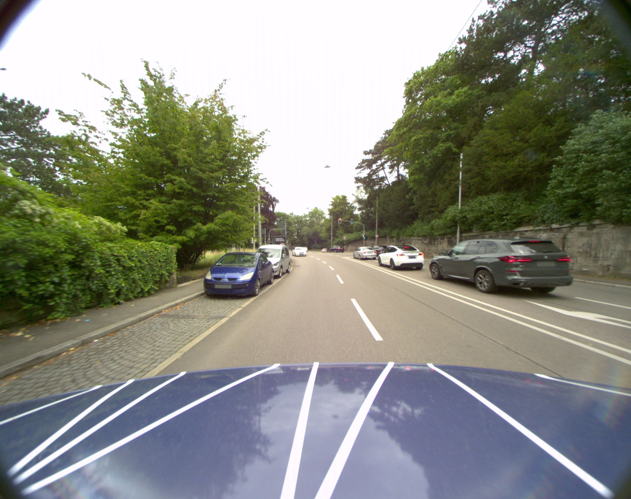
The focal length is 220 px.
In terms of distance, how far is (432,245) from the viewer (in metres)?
23.8

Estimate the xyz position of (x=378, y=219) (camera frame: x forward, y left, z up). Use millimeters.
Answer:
(40870, -11361, 6041)

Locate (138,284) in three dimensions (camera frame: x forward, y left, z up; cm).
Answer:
(610, 490, -91)

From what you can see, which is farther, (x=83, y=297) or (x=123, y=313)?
(x=123, y=313)

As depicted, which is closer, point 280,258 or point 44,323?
point 44,323

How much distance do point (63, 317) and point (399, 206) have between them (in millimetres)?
31494

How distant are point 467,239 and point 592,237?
8.43m

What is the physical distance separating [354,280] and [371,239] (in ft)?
111

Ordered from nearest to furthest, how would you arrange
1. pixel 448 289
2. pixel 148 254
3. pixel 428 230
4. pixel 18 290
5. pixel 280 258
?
pixel 18 290 < pixel 148 254 < pixel 448 289 < pixel 280 258 < pixel 428 230

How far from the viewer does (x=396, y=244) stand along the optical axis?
35.8 m

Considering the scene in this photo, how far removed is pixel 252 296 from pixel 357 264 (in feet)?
46.3

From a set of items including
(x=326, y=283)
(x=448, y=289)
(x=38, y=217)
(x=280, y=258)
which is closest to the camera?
(x=38, y=217)

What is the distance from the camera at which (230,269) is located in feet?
24.6

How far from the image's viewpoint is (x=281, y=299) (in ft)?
24.4

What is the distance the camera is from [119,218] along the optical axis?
896 cm

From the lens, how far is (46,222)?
4.21 meters

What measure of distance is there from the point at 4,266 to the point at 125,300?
2329mm

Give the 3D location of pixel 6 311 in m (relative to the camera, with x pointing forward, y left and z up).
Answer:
(3.75, 5.26, -1.01)

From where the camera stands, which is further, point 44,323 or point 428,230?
point 428,230

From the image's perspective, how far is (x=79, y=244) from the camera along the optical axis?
4.56 m

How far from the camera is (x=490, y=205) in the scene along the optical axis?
14.5m

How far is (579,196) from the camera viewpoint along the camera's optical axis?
939cm

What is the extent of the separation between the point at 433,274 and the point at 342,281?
4181 millimetres
